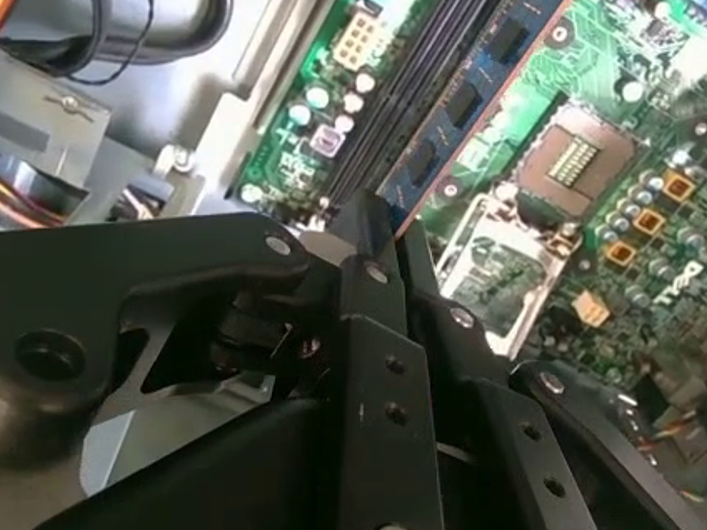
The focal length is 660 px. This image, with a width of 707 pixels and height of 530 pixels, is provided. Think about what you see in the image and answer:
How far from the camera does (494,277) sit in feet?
1.00

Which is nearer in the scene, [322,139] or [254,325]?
[254,325]

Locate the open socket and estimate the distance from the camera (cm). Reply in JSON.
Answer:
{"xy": [574, 155], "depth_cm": 27.4}

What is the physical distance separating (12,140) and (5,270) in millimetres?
172

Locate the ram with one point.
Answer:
(507,40)

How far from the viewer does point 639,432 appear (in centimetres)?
31.7

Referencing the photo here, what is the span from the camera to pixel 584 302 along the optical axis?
30.6cm

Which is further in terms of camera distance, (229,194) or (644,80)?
(229,194)

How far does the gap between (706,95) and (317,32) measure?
15.8 centimetres

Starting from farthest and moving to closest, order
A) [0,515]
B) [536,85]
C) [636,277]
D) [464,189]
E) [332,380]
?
[636,277] > [464,189] > [536,85] > [332,380] > [0,515]

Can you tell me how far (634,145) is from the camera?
0.27 metres

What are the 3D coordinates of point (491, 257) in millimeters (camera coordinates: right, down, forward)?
(62, -3, 299)

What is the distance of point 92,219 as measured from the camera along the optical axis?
224 mm

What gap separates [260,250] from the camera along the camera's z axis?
107 millimetres

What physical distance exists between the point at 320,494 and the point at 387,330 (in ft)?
0.11

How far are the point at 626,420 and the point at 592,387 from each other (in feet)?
0.07

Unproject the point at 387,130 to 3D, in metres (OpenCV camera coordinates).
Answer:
(0.014, -0.054, 0.262)

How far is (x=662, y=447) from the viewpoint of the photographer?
305 mm

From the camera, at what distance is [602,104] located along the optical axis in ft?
0.87
